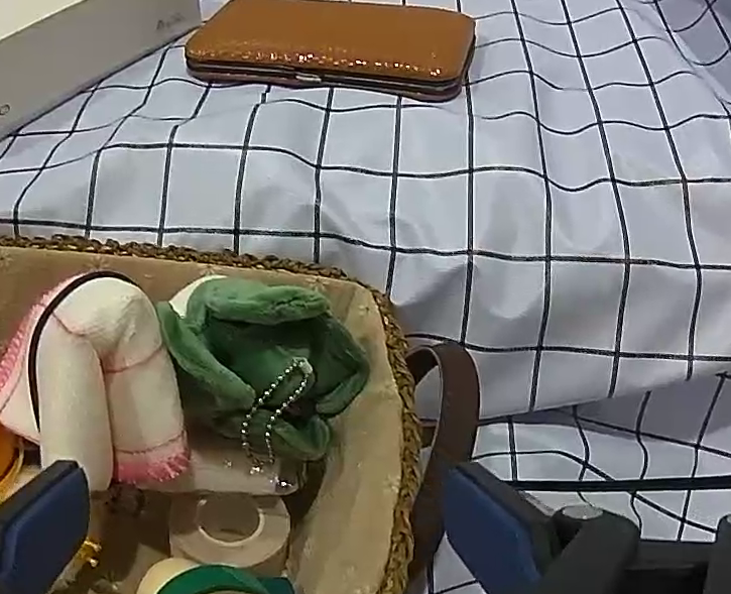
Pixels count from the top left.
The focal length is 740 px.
Prompt: Between pixel (423, 464) and pixel (127, 42), how far is it, in mm? Leave out the unit.
Response: 305

Prompt: From where this photo was taken, how far away is pixel (243, 268), in mm? Leave out the unit.
Response: 319

Prompt: Of the woven straw basket at pixel (384, 435) and pixel (672, 29), which lies nearer to the camera?
Response: woven straw basket at pixel (384, 435)

